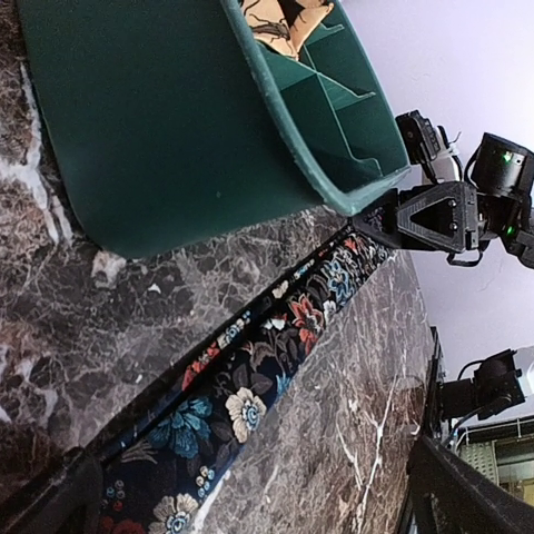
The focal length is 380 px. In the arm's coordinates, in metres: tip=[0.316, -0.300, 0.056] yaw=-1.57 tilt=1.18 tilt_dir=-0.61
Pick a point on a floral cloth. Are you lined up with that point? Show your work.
Floral cloth: at (172, 456)
Where the gripper would land if it went straight down: (165, 463)
Offset right in the image ≈ 0.004 m
Offset up in the image ≈ 0.002 m
Image right, in the arm's axes = (cos(yaw), sin(yaw)) = (cos(-1.57), sin(-1.57)) = (0.001, -1.000)
Image up, in the arm's axes = (-sin(yaw), cos(yaw)) = (1.000, 0.001)
Move = offset right × image right + offset up × image up = 0.004 × (0.001, -1.000) + 0.002 × (1.000, 0.001) = (0.002, -0.004) m
Goal = tip + move = (0.316, -0.300) + (0.002, -0.004) = (0.318, -0.304) m
Distance to move = √(0.002² + (-0.004)²) = 0.004 m
Lined up (within 0.02 m)? 0.004 < 0.02, so yes
